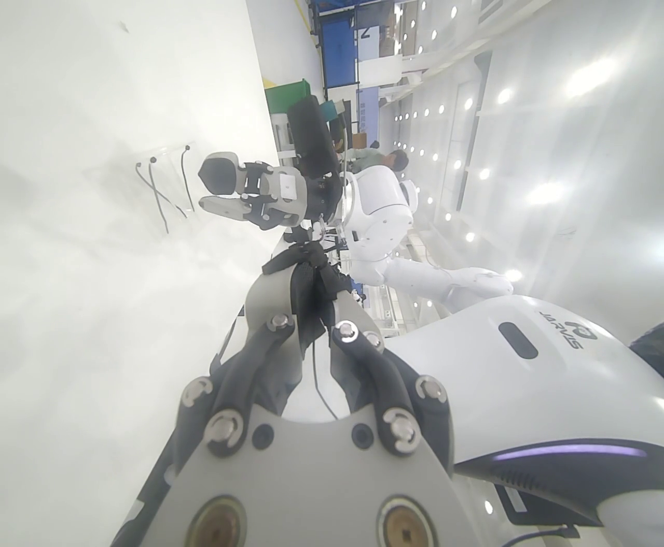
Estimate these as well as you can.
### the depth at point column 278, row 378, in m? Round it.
approx. 0.1 m

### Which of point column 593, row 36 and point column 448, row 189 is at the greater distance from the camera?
point column 448, row 189

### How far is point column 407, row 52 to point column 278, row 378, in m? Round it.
approx. 7.3 m

